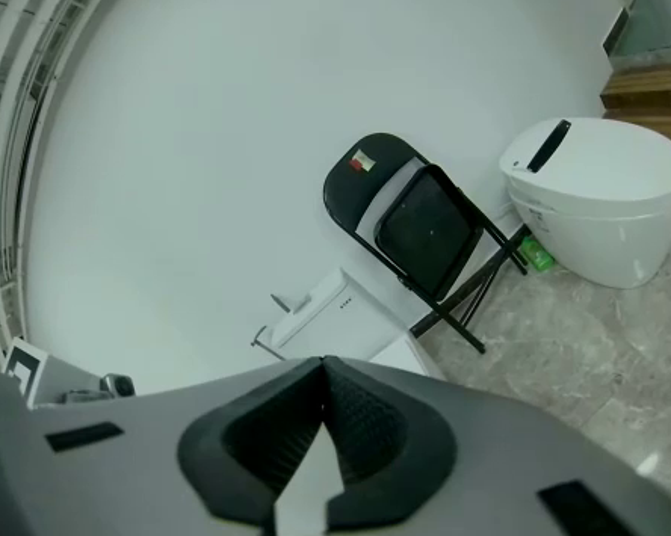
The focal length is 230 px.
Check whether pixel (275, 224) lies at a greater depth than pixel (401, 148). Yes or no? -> yes
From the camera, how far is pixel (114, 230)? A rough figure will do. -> 92cm
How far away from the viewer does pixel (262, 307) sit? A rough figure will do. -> 112cm
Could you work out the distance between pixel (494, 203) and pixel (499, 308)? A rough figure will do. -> 51cm
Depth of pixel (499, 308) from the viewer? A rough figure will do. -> 98cm
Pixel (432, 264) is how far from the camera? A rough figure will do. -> 89cm
